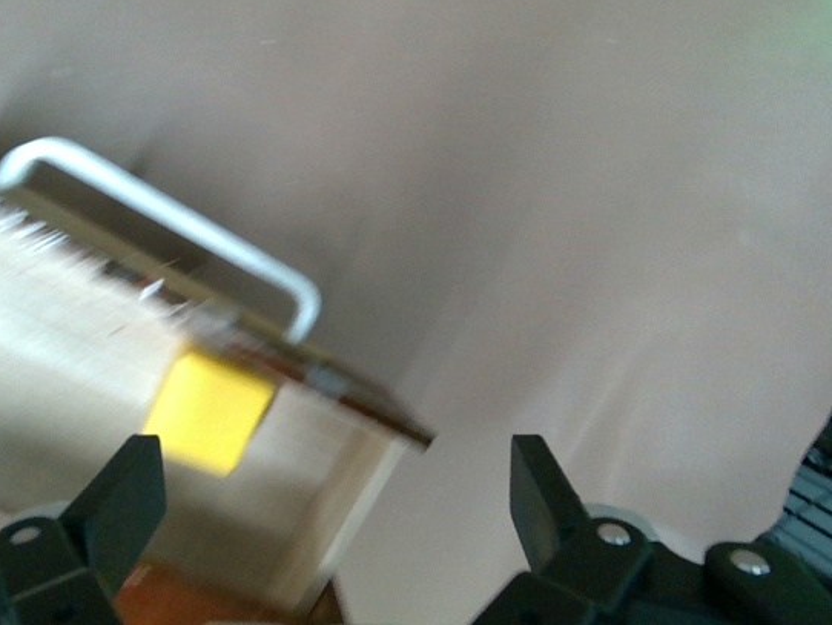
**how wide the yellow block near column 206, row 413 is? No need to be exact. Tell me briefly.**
The yellow block near column 206, row 413 measures 0.05 meters across.

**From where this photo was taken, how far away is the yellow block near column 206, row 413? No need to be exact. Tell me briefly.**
Looking through the camera, the yellow block near column 206, row 413 is about 0.30 meters away.

